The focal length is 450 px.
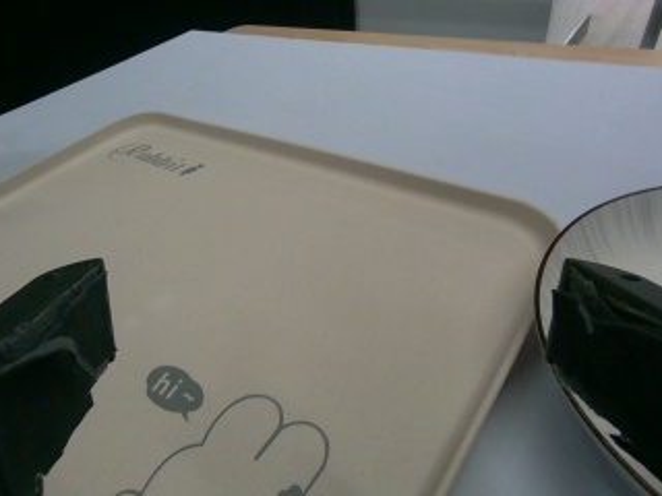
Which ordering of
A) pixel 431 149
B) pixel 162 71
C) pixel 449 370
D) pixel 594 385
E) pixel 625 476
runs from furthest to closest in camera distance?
pixel 162 71 > pixel 431 149 > pixel 449 370 > pixel 625 476 > pixel 594 385

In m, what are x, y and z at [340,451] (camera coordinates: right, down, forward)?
(0.003, 0.076, 0.168)

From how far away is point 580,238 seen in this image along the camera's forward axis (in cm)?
20.6

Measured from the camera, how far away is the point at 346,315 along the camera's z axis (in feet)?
0.71

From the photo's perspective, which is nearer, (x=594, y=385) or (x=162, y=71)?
(x=594, y=385)

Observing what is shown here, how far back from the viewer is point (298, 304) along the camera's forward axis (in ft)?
0.74

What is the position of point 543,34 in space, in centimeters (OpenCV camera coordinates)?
(68.3, -69.5, 151.8)

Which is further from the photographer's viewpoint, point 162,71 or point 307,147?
point 162,71

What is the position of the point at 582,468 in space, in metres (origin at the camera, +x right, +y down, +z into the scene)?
(0.085, 0.075, 0.160)

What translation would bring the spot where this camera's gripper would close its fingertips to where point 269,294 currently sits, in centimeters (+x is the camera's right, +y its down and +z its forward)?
(-3.0, 1.8, 11.9)

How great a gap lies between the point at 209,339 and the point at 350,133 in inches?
8.32

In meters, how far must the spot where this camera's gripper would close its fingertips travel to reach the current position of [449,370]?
0.10

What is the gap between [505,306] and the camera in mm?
212

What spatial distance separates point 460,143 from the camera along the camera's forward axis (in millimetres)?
329

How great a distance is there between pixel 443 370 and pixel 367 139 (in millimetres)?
207

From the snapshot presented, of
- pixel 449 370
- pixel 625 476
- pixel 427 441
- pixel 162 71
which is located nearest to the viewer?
pixel 625 476

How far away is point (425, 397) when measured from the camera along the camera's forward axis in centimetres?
18.2

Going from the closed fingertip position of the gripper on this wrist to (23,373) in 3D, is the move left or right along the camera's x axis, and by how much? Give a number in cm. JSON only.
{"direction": "left", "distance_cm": 4.1}

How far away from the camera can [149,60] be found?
1.840 feet

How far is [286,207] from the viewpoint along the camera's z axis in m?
0.29

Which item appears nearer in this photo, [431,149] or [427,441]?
[427,441]

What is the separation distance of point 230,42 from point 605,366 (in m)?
0.60

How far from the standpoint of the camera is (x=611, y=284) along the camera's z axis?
81 mm

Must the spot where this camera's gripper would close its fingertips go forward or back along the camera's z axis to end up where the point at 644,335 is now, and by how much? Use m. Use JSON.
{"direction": "back", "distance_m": 0.041}

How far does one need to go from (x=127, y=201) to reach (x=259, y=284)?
0.470 feet

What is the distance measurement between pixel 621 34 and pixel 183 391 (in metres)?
2.14

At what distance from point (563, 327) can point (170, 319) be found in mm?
187
